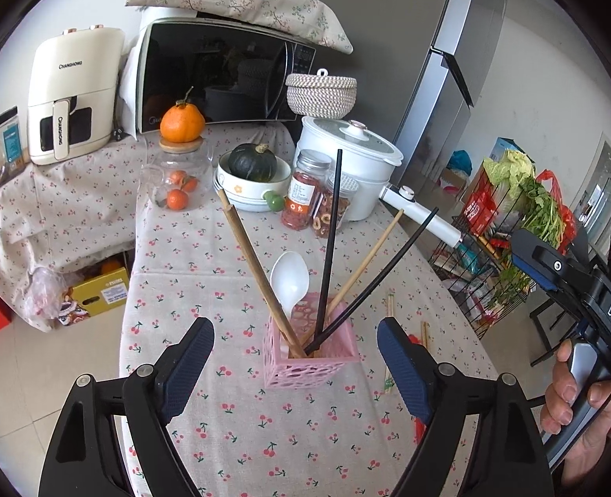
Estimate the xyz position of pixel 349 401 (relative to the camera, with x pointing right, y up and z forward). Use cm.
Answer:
(5.7, -19.3, 25.8)

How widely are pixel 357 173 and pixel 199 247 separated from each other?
32.2 centimetres

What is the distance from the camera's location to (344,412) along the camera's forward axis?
0.25m

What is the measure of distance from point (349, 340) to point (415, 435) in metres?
0.20

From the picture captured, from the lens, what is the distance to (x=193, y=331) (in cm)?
9.2

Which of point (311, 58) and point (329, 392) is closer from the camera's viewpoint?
point (329, 392)

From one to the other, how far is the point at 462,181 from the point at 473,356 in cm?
260.5

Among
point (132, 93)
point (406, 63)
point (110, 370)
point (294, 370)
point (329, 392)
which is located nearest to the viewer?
point (294, 370)

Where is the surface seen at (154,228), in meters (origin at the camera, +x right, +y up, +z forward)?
(-0.268, 0.038, 0.368)

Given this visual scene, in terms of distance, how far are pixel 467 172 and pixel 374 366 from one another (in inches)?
111.46

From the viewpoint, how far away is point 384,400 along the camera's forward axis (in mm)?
267

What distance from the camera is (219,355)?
0.26 metres

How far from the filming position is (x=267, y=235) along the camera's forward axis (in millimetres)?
447

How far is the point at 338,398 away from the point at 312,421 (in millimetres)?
46

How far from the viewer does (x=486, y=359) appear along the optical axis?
1.141 ft

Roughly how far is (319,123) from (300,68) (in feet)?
0.78

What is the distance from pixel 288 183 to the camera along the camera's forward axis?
460mm

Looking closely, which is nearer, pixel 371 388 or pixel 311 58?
pixel 371 388

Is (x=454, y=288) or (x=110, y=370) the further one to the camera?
(x=454, y=288)

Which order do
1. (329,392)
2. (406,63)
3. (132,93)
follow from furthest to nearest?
(406,63) > (132,93) > (329,392)

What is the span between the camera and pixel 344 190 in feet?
1.35

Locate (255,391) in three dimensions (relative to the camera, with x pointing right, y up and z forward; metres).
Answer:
(-0.057, -0.166, 0.242)

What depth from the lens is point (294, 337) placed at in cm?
20.1
